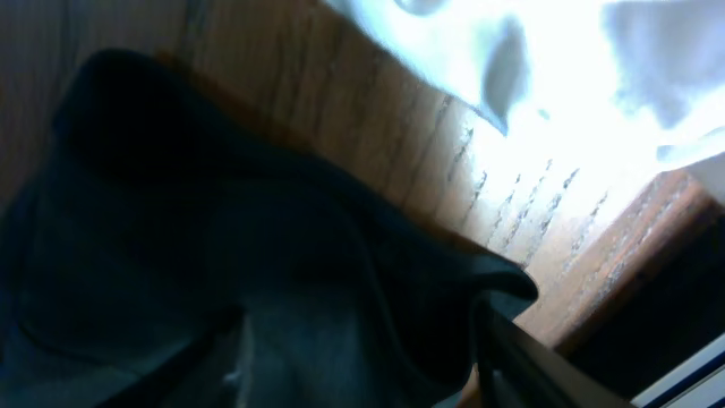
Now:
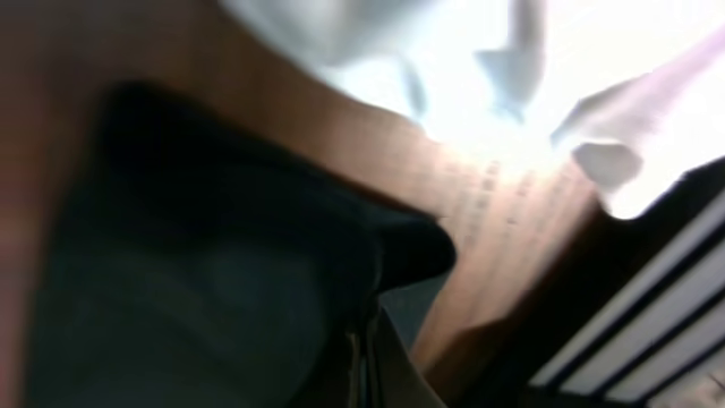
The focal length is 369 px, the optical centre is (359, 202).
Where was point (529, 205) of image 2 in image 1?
[598, 227]
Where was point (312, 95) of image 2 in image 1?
[341, 70]
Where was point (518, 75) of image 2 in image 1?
[690, 41]
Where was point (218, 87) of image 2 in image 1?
[203, 51]
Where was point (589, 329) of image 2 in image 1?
[664, 380]
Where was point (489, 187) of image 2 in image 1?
[556, 204]
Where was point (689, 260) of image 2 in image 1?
out of view
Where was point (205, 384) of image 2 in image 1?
out of view
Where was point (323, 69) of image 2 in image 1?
[377, 23]
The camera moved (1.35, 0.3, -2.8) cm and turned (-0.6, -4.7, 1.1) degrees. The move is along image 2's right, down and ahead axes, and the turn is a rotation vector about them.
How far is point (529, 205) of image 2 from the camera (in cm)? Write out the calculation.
Match in image 1: (598, 227)
Lens distortion: small
Corrected for the turn = (598, 227) rotated by (0.6, 4.7, -1.1) degrees = (644, 219)
Disparity in x = 644 − 529 = 115 px
Pixels from centre = 644 − 359 = 285 px
Depth = (focal length × move right − pixels from centre × move ahead) / disparity = (369 × 1.35 − 285 × (-2.8)) / 115 = (498.15 − (-798)) / 115 = 1296.15 / 115 = 11.3 cm
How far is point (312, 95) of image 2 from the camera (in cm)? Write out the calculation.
Match in image 1: (341, 70)
Lens distortion: small
Corrected for the turn = (341, 70) rotated by (0.6, 4.7, -1.1) degrees = (369, 66)
Disparity in x = 369 − 312 = 57 px
Pixels from centre = 369 − 359 = 10 px
Depth = (focal length × move right − pixels from centre × move ahead) / disparity = (369 × 1.35 − 10 × (-2.8)) / 57 = (498.15 − (-28)) / 57 = 526.15 / 57 = 9.2 cm
